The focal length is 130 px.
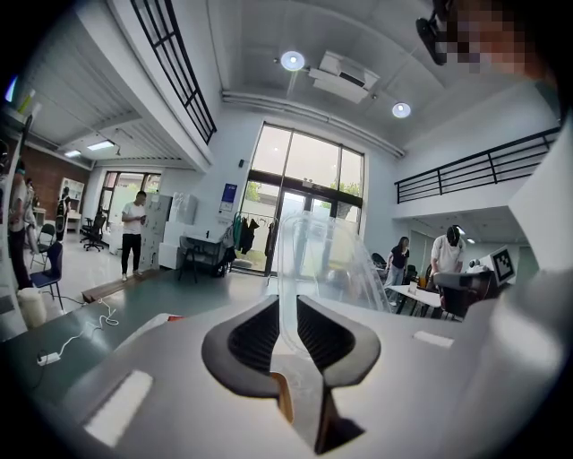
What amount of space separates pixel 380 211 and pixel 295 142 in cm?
334.2

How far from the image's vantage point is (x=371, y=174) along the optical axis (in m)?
3.657

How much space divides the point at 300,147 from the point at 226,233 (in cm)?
318.3

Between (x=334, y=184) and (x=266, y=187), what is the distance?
6.539ft

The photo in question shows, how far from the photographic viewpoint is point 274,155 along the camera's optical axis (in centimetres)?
351.3

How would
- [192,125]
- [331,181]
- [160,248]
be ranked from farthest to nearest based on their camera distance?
[331,181] > [160,248] > [192,125]

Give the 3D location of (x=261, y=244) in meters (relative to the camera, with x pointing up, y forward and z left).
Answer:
(-0.397, 3.387, 0.613)

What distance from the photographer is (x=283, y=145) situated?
3.569 metres

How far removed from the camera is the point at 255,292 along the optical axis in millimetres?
2330

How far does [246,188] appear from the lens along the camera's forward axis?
3356 millimetres

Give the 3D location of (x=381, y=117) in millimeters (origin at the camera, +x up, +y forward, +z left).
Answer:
(3720, 3160, -3214)

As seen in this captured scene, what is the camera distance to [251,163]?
10.663 ft

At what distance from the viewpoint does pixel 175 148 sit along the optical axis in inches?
69.15

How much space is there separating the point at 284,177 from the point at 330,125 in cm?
220.6

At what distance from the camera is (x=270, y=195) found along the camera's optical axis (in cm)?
346.2

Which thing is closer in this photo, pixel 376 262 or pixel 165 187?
pixel 165 187

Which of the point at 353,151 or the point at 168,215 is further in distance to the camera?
the point at 353,151

